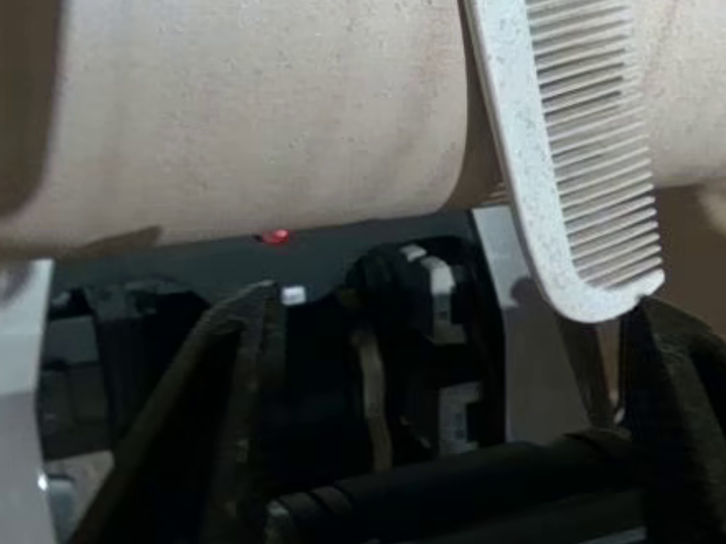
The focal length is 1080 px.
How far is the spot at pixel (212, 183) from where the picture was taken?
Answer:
The camera is 158 mm from the spot at pixel (212, 183).
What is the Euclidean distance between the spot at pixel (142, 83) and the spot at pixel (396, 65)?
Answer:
My estimate is 36 mm.
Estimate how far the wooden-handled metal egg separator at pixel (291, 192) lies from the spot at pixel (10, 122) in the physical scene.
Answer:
I can't find the wooden-handled metal egg separator in this picture.
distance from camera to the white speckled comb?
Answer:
I'd estimate 165 mm.
